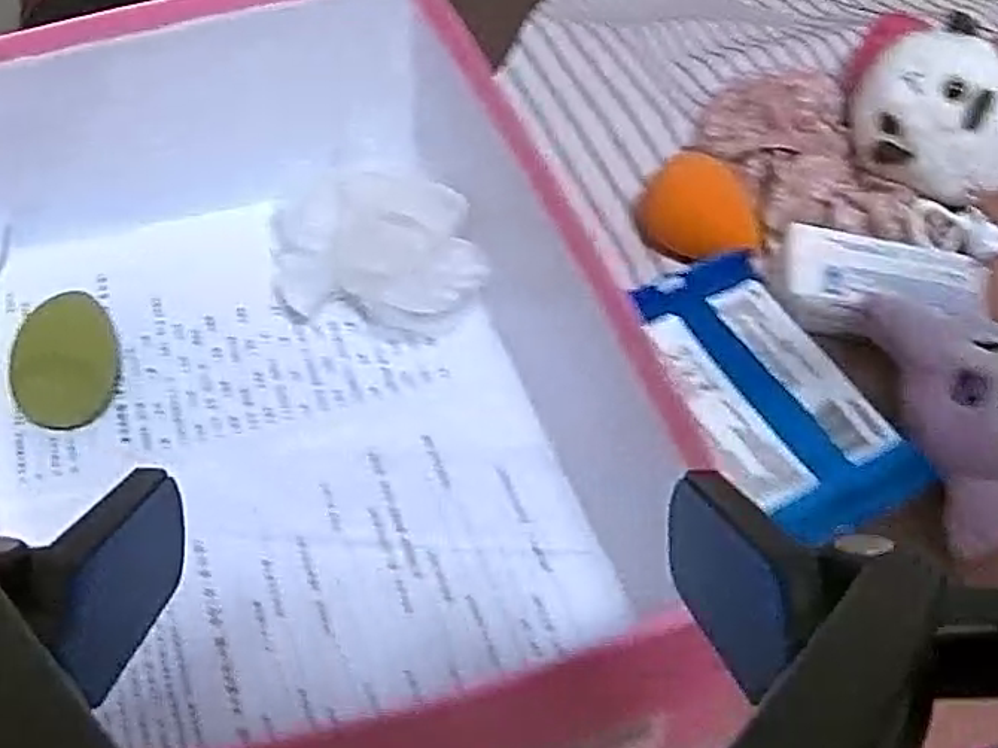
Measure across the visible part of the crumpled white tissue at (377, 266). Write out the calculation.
Real span ≈ 6.0 cm
Edges: (371, 326), (388, 167)
Apparent span = √((388 − 371)² + (326 − 167)²) = 160 px
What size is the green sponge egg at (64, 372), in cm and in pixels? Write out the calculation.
Real span ≈ 5.0 cm
Edges: (64, 292), (64, 431)
Apparent span = 431 − 292 = 139 px
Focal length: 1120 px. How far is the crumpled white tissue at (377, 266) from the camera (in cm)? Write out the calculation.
Depth = focal length × real span ÷ apparent span = 1120 × 6.0 ÷ 160 = 42.0 cm
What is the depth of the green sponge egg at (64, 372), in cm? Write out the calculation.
Depth = focal length × real span ÷ apparent span = 1120 × 5.0 ÷ 139 = 40.3 cm
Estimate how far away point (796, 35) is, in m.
0.56
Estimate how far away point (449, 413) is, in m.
0.39
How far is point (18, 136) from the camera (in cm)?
41.6
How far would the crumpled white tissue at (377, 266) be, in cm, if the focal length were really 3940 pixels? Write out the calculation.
Depth = focal length × real span ÷ apparent span = 3940 × 6.0 ÷ 160 = 147.8 cm
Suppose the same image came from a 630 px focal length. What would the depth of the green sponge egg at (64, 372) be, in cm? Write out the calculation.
Depth = focal length × real span ÷ apparent span = 630 × 5.0 ÷ 139 = 22.7 cm
